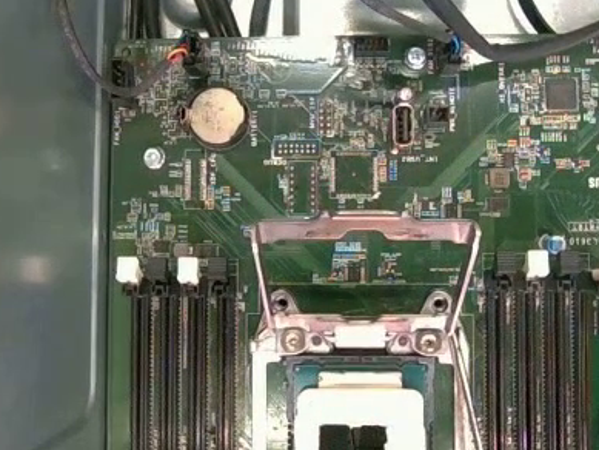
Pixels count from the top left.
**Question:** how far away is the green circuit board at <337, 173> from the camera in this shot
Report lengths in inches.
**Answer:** 8.6 inches.

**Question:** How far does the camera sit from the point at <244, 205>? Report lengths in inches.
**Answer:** 8.6 inches.

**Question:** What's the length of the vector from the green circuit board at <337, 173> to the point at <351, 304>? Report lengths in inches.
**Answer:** 1.8 inches.

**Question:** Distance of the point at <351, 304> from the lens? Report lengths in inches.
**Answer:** 8.5 inches.

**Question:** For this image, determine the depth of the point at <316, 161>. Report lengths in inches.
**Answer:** 8.6 inches.

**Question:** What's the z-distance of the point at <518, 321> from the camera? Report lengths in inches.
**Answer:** 8.2 inches.

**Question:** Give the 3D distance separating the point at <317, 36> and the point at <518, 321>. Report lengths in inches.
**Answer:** 4.8 inches.

